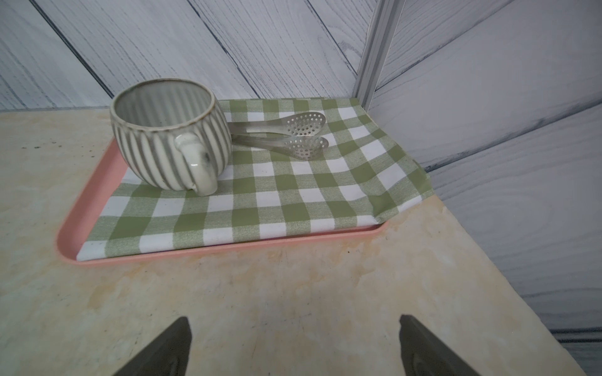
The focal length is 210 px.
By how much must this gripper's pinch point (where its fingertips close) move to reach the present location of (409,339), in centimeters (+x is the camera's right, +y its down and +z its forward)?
(4.4, 0.2, -1.2)

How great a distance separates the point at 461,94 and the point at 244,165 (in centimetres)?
29.5

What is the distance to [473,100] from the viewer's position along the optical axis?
264 millimetres

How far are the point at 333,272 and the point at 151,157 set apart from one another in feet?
0.603

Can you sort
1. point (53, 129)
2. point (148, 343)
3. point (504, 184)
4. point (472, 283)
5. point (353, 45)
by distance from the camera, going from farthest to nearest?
point (353, 45) > point (53, 129) > point (504, 184) > point (472, 283) > point (148, 343)

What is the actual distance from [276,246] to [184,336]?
123 mm

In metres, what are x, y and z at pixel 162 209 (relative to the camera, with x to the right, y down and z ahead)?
(-0.128, 0.011, 0.200)

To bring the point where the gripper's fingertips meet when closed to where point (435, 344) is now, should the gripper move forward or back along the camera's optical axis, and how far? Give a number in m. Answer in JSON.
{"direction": "back", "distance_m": 0.023}

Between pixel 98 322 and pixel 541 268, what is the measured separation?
0.410 metres

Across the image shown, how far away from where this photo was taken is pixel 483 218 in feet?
0.885

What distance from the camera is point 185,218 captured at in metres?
0.194

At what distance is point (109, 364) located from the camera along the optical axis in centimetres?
13.9

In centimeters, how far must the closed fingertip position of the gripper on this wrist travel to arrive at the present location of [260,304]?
8.8

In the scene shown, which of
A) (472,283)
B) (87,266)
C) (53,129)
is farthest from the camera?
(53,129)

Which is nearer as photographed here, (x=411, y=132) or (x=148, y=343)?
(x=148, y=343)

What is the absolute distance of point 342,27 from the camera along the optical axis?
13.89 inches

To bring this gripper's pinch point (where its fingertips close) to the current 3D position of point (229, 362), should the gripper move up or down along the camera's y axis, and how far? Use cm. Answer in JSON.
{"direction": "down", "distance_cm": 5.6}

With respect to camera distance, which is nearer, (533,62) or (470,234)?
(533,62)

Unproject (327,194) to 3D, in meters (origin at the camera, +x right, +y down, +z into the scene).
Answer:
(0.033, -0.003, 0.232)

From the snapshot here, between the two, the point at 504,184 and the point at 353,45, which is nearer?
the point at 504,184

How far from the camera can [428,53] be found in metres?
0.310

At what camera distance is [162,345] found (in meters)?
0.073

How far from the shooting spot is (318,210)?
0.213 meters

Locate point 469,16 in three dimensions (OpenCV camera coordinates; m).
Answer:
(0.211, -0.207, 0.259)

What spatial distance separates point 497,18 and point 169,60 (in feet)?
1.417

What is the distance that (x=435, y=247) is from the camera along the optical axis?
8.76 inches

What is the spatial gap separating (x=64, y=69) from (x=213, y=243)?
361mm
